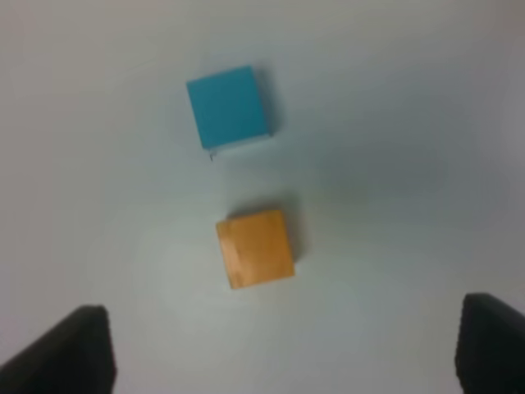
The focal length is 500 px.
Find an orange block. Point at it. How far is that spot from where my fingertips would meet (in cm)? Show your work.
Where the fingertips would meet: at (274, 322), depth ~ 12.0 cm
Orange block: at (254, 240), depth ~ 30.3 cm
Forward = object depth - fingertip depth = 30.3 - 12.0 = 18.3 cm
Right of the fingertips ~ -0.8 cm
Down from the fingertips ~ -0.4 cm
Total distance = sqrt(forward**2 + right**2 + down**2) = sqrt(18.3**2 + (-0.8)**2 + (-0.4)**2) = 18.3 cm
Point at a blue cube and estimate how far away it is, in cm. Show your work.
Location: (228, 112)
Edges: (218, 74), (236, 141)
Size in the image = sqrt((236 - 218)**2 + (141 - 74)**2) = 69 px
Real size ~ 4.2 cm
Distance = focal length * real size / size in the image = 500 * 4.2 / 69 = 30.4 cm
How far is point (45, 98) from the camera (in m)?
0.353
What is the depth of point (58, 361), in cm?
9.3
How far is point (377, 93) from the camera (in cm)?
34.3
